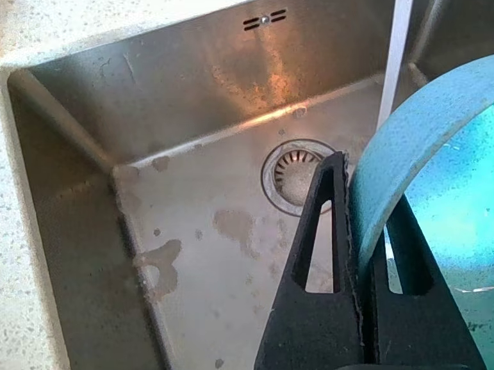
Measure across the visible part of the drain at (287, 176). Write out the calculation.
Actual size ≈ 10.5 cm
Opposite edges: (273, 204), (307, 139)
Size in the image = √((307 − 273)² + (204 − 139)²) = 73 px
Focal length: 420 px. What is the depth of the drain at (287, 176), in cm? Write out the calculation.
Depth = focal length × actual size ÷ size in the image = 420 × 10.5 ÷ 73 = 60.4 cm
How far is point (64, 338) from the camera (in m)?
0.278
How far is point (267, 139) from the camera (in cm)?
58.5
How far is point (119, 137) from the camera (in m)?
0.498
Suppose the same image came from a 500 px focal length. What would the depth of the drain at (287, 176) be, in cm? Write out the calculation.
Depth = focal length × actual size ÷ size in the image = 500 × 10.5 ÷ 73 = 71.9 cm
